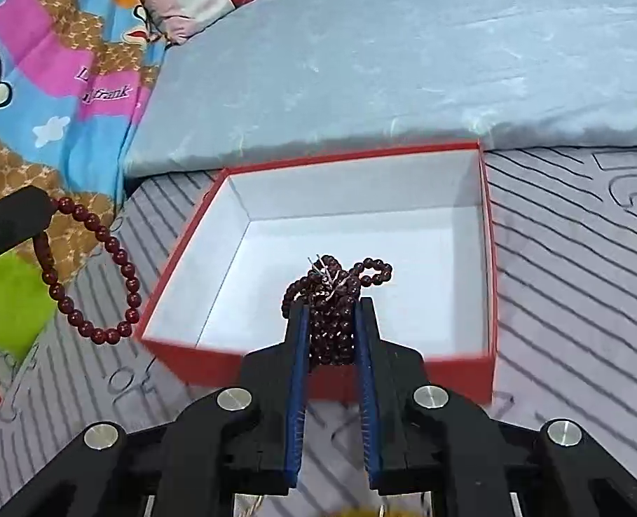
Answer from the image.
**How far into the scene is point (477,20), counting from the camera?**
52.7 cm

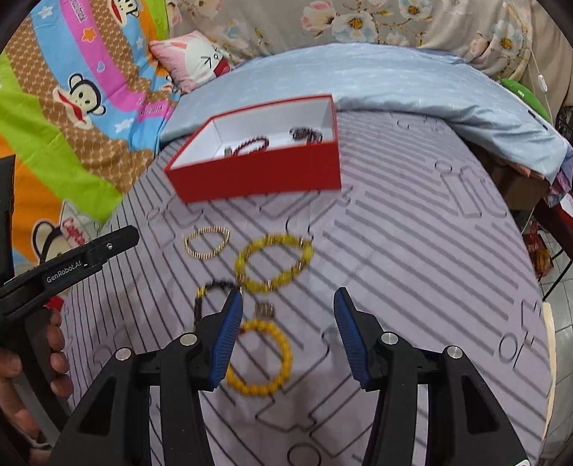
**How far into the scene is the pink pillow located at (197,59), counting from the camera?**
76.7 cm

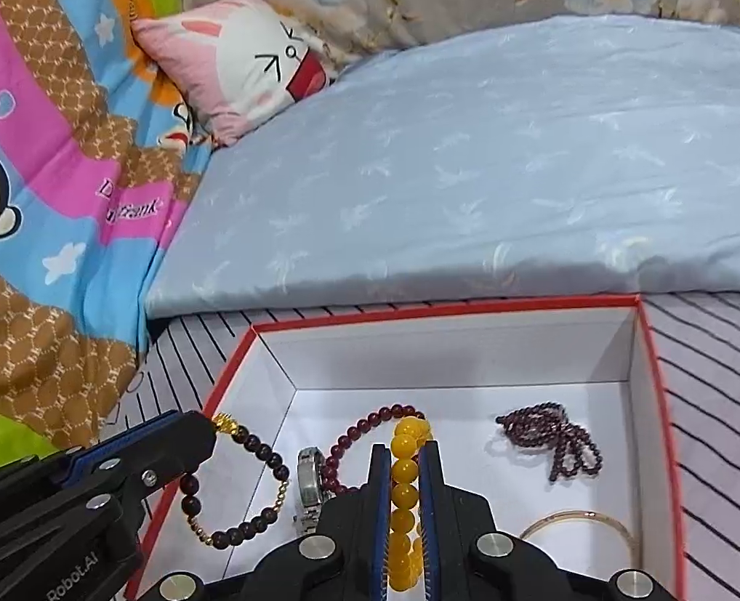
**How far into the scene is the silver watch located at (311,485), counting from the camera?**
23.2 cm

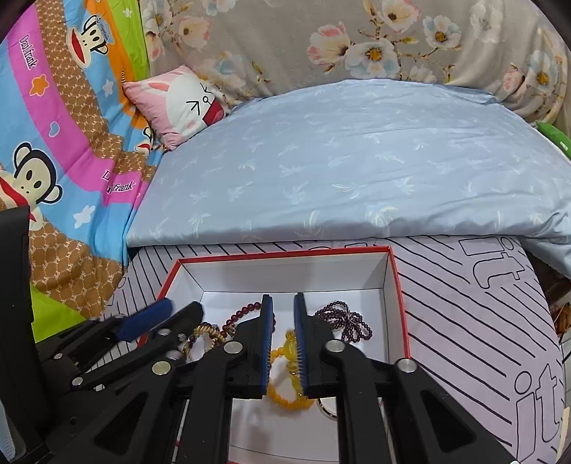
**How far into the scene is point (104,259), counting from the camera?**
36.5 cm

